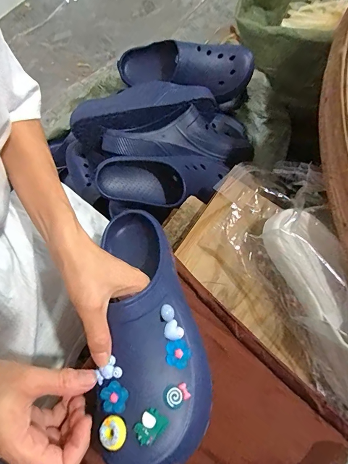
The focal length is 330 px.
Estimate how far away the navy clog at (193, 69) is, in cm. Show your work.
Edge pixels: (117, 66), (252, 75)
Actual span ~ 29.4 cm
Span in pixels = sqrt((252 - 117)**2 + (75 - 66)**2) = 135 px
Depth = focal length * actual span / span in pixels = 330 * 29.4 / 135 = 71.9 cm
